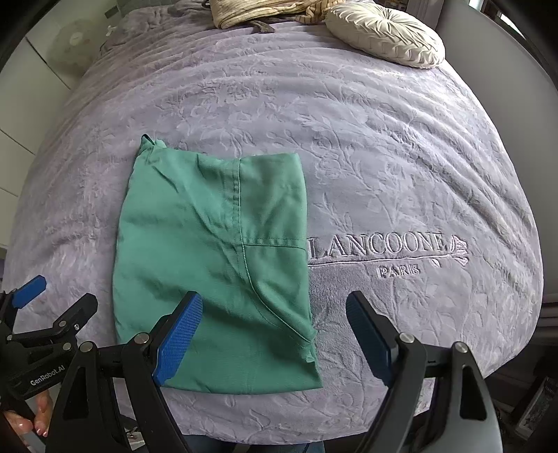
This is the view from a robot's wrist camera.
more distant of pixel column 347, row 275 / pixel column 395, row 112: Pixel column 395, row 112.
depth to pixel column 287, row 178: 0.24 metres.
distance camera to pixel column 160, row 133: 0.34 metres.
